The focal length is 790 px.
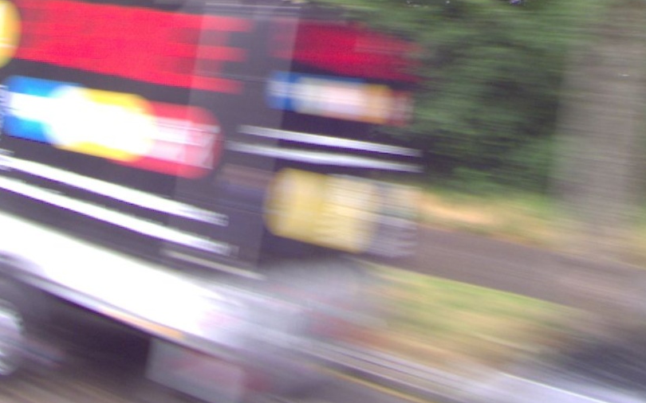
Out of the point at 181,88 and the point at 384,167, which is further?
the point at 384,167

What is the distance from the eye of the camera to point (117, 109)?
156 inches

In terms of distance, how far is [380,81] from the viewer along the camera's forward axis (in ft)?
14.4

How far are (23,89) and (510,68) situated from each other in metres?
9.06

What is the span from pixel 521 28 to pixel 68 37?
30.2ft

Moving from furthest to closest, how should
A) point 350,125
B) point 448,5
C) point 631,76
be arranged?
point 448,5 > point 631,76 > point 350,125

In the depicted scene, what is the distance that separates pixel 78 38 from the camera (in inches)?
161

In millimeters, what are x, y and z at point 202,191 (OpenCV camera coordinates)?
(-552, -47, 3601)

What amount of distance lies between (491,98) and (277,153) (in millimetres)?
9108

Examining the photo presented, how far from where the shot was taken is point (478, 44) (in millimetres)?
13824

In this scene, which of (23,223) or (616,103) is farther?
(616,103)

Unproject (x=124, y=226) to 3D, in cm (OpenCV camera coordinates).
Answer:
(-98, 12, 388)

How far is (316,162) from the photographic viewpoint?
412cm

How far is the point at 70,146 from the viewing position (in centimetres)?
406

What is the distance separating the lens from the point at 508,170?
1193 centimetres

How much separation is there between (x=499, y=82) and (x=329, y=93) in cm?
933

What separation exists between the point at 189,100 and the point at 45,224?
3.88 ft

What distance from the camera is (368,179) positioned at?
4538 mm

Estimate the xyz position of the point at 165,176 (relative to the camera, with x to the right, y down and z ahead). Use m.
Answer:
(-0.75, -0.12, 3.74)

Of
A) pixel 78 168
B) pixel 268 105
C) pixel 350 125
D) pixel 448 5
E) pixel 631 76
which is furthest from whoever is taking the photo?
pixel 448 5

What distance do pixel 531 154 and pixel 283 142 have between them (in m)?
8.61

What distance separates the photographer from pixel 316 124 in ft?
12.9

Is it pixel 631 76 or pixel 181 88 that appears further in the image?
pixel 631 76
